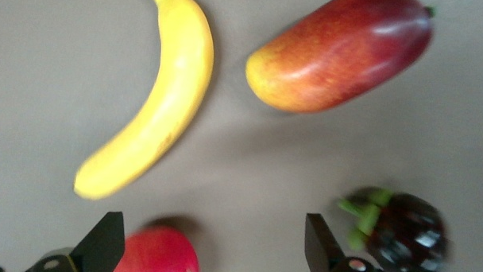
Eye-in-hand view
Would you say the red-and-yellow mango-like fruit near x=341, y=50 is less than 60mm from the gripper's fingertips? no
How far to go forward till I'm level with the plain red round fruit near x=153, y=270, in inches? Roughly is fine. 2in
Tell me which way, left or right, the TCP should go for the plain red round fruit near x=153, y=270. left
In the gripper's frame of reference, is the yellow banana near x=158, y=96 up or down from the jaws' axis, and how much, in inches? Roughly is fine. up: 3in
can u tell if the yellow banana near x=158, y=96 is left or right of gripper left
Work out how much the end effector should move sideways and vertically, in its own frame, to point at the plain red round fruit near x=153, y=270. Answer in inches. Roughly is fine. left: 2in, down: 2in
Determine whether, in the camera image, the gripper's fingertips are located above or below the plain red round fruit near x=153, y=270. above
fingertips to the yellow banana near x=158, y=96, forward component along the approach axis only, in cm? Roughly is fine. 6cm
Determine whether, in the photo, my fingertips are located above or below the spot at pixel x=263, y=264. above
